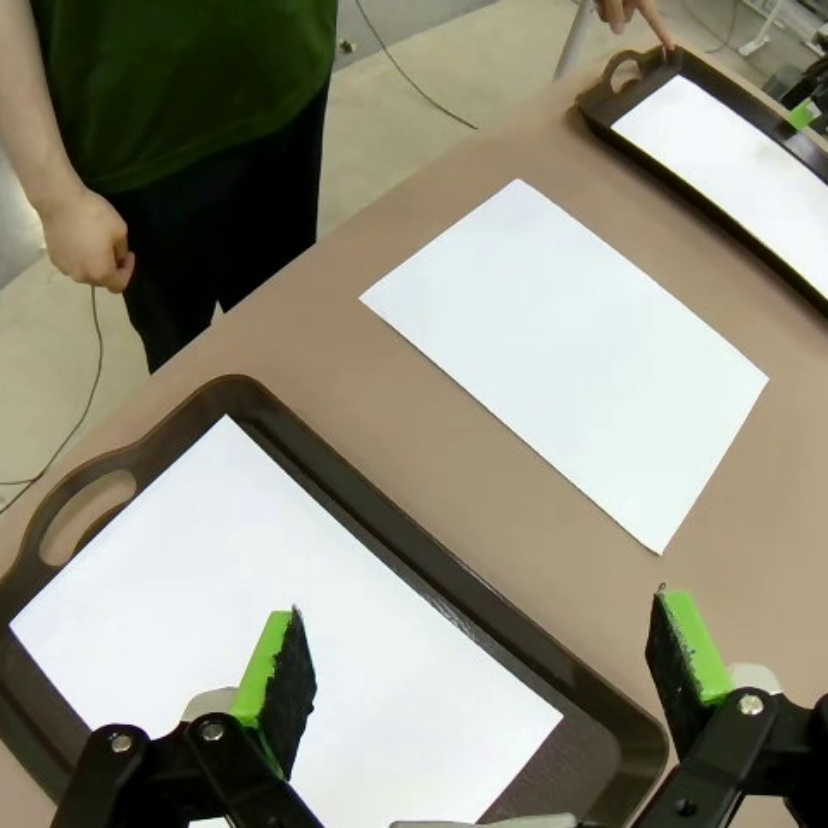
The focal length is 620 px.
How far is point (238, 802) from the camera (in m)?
0.077
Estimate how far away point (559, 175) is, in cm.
57.1
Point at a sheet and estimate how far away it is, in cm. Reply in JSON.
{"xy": [682, 125], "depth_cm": 64.6}
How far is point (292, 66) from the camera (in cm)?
52.8
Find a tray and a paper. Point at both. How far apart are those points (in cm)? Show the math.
Tray: pixel (602, 104), depth ~ 62.1 cm
Paper: pixel (632, 397), depth ~ 47.9 cm
Gap across the image ~ 33.7 cm
Depth gap = 62.1 - 47.9 = 14.2 cm
Distance = sqrt(gap across the image**2 + depth gap**2) = sqrt(33.7**2 + 14.2**2) = 36.6 cm
